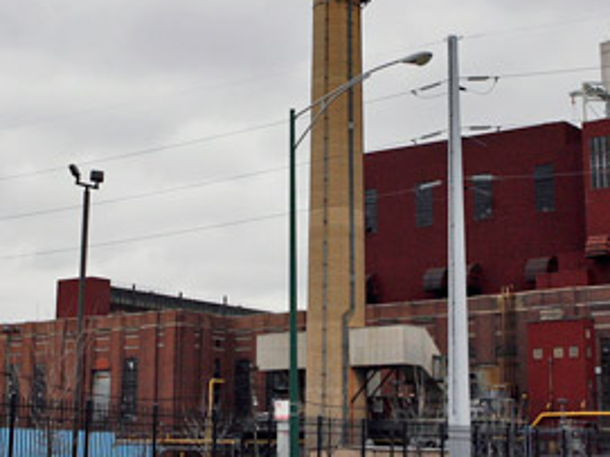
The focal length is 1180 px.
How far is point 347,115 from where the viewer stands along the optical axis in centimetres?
7678

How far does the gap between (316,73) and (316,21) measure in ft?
11.8

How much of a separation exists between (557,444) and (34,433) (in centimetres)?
4359

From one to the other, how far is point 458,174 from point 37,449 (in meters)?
21.7

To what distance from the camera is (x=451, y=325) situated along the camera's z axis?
5069cm

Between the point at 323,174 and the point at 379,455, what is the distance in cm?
1856

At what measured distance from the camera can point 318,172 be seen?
3017 inches

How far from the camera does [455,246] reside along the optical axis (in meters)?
51.2

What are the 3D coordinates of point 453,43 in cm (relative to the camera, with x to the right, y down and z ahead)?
(673, -836, 5342)

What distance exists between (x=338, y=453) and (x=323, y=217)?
18.1m

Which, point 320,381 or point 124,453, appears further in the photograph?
point 320,381

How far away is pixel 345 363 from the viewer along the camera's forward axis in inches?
3072

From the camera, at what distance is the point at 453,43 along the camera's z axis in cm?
5342

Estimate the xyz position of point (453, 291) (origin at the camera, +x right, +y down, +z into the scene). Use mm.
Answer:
(6375, 2698, 50841)

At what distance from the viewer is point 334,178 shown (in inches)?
2985

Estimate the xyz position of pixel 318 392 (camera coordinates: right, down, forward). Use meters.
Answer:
(0.90, 10.84, 78.47)

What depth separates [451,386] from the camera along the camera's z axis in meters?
50.6

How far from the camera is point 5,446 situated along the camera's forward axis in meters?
40.9

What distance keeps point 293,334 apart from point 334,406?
52.2 meters
